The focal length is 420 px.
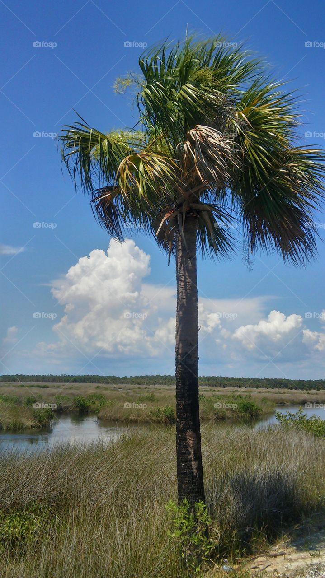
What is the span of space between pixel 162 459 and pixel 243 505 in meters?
2.07

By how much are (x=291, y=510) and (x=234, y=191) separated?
507 centimetres

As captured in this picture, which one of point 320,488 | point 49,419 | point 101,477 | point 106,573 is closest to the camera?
point 106,573

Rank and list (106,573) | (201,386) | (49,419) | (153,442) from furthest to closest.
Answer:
(201,386) → (49,419) → (153,442) → (106,573)

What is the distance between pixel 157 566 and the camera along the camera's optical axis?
417cm

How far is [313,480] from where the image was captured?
794 centimetres

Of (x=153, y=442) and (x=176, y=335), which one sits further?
(x=153, y=442)

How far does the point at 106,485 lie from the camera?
621 centimetres

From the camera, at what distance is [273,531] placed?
5.85m

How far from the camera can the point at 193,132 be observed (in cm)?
500

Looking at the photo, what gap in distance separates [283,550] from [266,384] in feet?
208

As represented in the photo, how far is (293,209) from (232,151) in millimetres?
1297

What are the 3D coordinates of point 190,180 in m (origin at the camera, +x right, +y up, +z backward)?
(0.37, 1.42, -5.48)

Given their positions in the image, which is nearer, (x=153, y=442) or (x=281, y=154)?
(x=281, y=154)

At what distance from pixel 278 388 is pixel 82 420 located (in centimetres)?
4534

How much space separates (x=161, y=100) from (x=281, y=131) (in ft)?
6.02

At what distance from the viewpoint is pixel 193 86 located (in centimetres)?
508

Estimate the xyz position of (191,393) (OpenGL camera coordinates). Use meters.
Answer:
(0.36, -1.26, -5.05)

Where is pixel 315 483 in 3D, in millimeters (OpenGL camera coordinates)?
(2867, -3660, -7812)

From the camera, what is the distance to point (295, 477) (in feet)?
24.2

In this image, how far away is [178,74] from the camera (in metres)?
5.46

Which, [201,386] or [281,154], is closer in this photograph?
[281,154]

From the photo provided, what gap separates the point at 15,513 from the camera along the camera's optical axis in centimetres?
552
